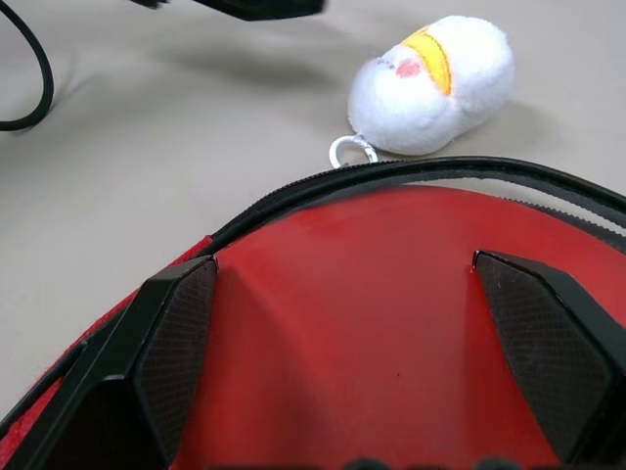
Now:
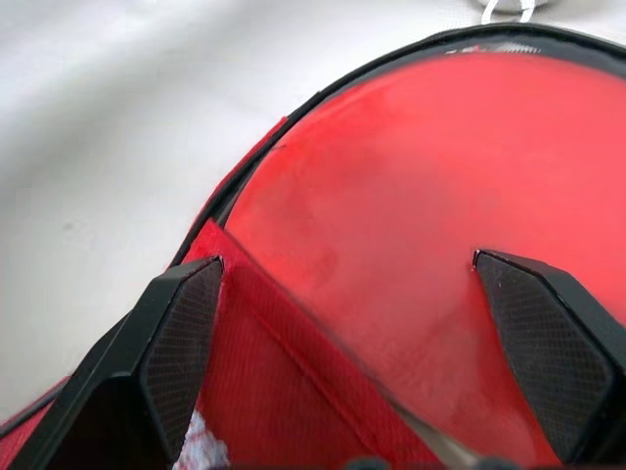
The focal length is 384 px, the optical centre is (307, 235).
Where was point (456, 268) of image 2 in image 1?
moved
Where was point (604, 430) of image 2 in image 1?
on the gripper
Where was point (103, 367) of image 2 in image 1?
on the gripper
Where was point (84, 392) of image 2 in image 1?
on the gripper
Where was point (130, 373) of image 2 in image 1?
on the gripper
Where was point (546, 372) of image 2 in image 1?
on the gripper
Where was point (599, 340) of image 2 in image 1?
on the gripper
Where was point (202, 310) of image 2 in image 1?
on the gripper
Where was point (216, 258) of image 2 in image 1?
on the gripper
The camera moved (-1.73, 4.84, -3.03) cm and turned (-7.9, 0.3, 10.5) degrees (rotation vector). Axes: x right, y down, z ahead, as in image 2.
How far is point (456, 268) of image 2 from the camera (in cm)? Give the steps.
Same point in image 1: it moved, so can't triangulate
Depth by eye ≈ 10.3 cm
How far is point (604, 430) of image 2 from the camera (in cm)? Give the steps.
Same point in image 1: it moves with the camera, so can't triangulate
Depth by eye ≈ 5.9 cm
